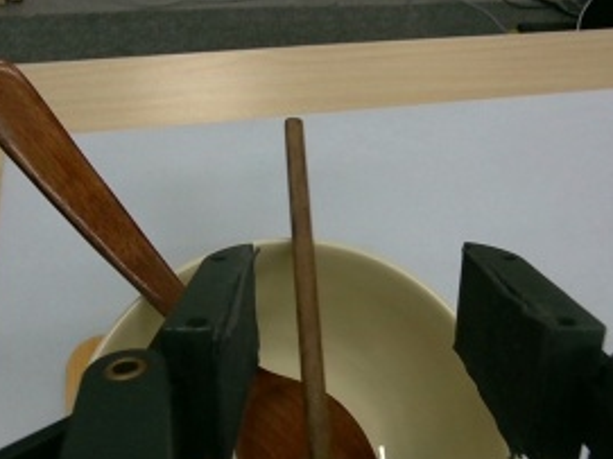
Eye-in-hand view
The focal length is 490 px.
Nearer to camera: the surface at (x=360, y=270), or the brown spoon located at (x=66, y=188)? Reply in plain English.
Of the surface at (x=360, y=270) and the brown spoon located at (x=66, y=188), nearest the camera position is the brown spoon located at (x=66, y=188).

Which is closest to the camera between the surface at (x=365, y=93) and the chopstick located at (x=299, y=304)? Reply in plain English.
Between the chopstick located at (x=299, y=304) and the surface at (x=365, y=93), the nearer to the camera turns out to be the chopstick located at (x=299, y=304).

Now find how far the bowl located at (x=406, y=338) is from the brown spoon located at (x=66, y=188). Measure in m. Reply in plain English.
The distance separating the brown spoon located at (x=66, y=188) and the bowl located at (x=406, y=338) is roughly 0.117 m.

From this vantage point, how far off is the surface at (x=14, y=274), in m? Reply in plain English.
The z-distance from the camera to the surface at (x=14, y=274) is 0.221 m.

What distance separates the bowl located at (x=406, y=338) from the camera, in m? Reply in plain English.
From the viewpoint of this photo, the bowl located at (x=406, y=338) is 0.170 m away.

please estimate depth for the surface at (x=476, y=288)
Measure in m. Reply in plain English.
By my estimate, the surface at (x=476, y=288) is 0.093 m from the camera.

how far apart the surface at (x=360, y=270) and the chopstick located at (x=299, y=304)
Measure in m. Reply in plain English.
Straight-line distance, the surface at (x=360, y=270) to the chopstick located at (x=299, y=304): 0.031 m.

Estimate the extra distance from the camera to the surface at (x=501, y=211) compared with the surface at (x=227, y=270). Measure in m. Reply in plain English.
Along the optical axis, the surface at (x=501, y=211) is offset behind the surface at (x=227, y=270) by 0.179 m.

